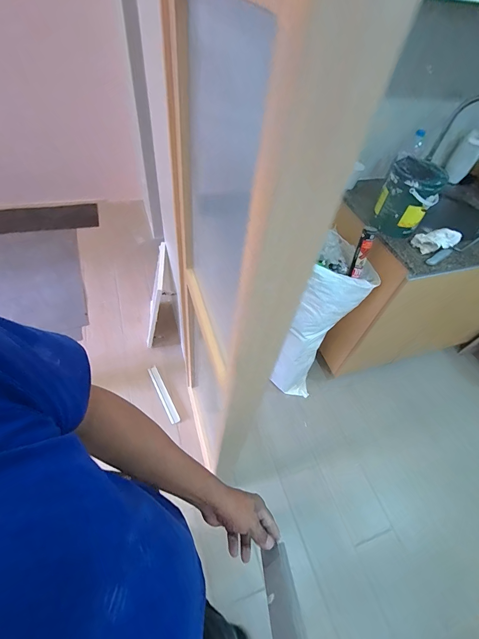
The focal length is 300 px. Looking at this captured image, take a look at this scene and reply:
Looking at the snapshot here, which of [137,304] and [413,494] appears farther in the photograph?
[137,304]

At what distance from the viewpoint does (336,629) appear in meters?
1.118

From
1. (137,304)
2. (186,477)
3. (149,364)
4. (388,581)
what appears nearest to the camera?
(186,477)

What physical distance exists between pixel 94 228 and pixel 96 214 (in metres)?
0.121

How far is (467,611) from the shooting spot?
41.98 inches

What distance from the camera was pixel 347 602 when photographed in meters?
1.168

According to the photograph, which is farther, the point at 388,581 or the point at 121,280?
the point at 121,280

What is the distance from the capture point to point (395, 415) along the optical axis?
4.877ft

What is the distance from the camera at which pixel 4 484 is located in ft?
0.531

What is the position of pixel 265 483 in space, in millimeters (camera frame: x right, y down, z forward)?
(121, 773, 1412)

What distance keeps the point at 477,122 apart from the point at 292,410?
1.517 meters

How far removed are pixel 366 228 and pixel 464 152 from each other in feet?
2.316

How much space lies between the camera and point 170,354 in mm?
1700

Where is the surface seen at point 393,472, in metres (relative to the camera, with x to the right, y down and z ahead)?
(0.709, 0.705, 1.384)

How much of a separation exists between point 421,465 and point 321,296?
3.028 feet

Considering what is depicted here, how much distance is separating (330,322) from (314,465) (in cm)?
71.5

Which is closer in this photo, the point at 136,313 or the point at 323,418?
the point at 323,418

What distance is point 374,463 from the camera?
1424mm

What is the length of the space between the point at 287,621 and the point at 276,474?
1.090m

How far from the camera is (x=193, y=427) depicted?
4.786 ft

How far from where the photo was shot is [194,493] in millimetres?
472

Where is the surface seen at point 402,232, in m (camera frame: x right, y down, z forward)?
(0.588, -0.313, 1.079)

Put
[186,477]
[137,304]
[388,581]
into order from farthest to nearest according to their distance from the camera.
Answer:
[137,304] → [388,581] → [186,477]
